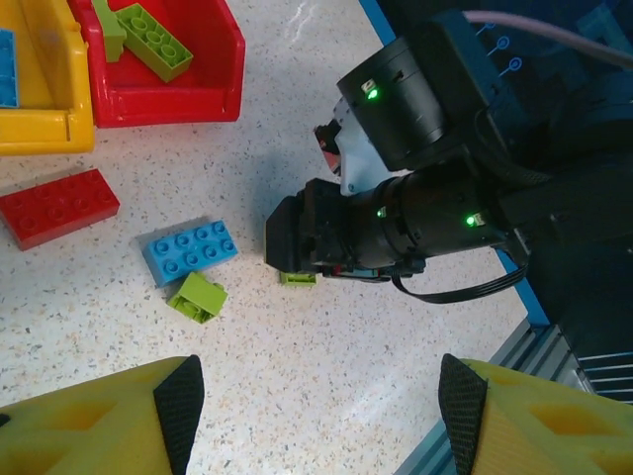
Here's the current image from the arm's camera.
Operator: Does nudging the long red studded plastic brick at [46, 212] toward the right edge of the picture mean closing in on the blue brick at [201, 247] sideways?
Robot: yes
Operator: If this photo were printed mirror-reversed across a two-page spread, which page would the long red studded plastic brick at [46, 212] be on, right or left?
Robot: right
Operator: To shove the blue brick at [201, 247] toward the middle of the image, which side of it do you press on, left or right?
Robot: left
